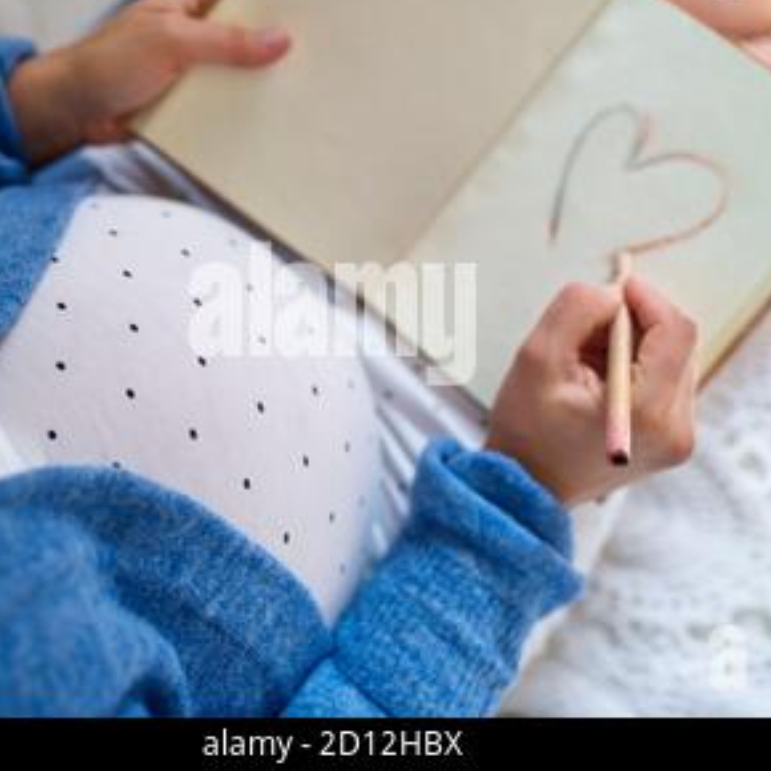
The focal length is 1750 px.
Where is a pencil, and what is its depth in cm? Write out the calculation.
Location: (620, 376)
Edge pixels: (618, 466), (623, 253)
Apparent span = sqrt((623 - 618)^2 + (466 - 253)^2) = 213 px
Actual span: about 9.5 cm
Distance = focal length * actual span / apparent span = 1750 * 9.5 / 213 = 78.1 cm
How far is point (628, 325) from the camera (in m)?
0.821
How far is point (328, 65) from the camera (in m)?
0.895
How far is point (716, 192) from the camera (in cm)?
86.0
